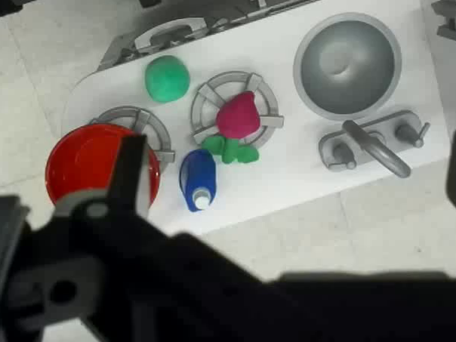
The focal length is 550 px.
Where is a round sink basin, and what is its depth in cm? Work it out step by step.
Position in the image: (349, 65)
Edges: (297, 87), (393, 46)
Size in the image = √((393 − 297)² + (87 − 46)²) = 104 px
Real size ≈ 16.5 cm
Depth = focal length × real size / size in the image = 550 × 16.5 / 104 = 87.3 cm
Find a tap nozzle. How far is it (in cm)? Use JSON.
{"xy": [376, 149], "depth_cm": 75.3}
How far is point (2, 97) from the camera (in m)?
1.29
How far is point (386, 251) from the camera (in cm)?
150.9
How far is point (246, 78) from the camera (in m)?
0.84
